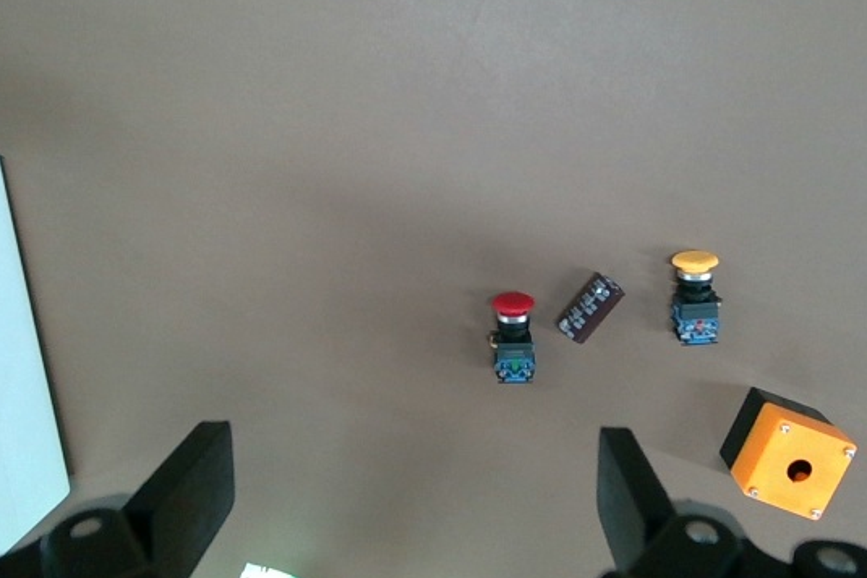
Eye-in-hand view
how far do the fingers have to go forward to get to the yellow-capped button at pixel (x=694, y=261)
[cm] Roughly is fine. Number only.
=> 38
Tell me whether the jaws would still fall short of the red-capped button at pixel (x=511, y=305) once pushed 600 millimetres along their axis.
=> nope
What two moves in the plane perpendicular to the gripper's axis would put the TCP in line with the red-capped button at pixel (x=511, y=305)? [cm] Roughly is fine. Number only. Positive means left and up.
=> (-6, -7)
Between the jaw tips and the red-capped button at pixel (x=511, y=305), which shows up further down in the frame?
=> the jaw tips
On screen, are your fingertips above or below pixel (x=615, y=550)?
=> above
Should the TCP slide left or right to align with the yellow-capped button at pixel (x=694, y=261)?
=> right
